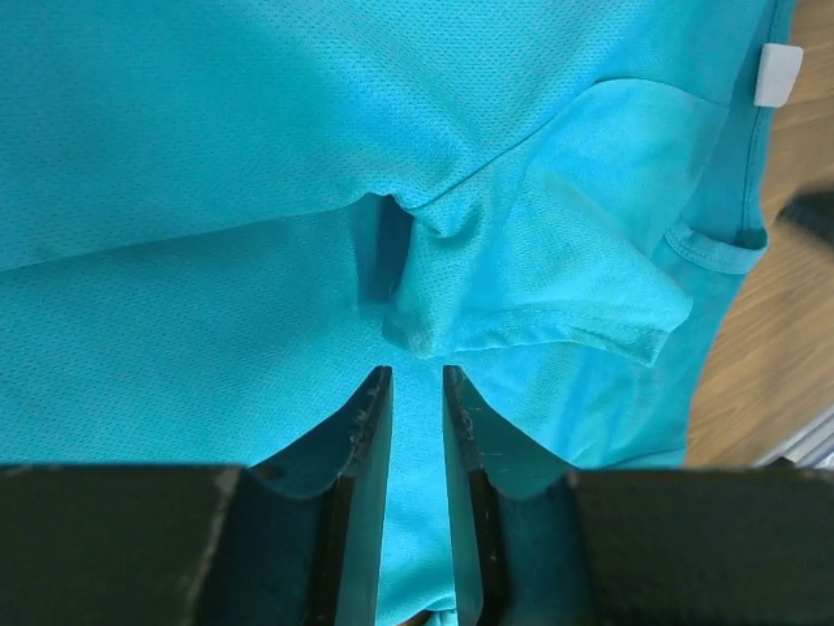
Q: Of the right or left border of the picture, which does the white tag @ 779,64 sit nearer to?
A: Right
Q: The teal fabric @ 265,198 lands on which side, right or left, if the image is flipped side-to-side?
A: Right
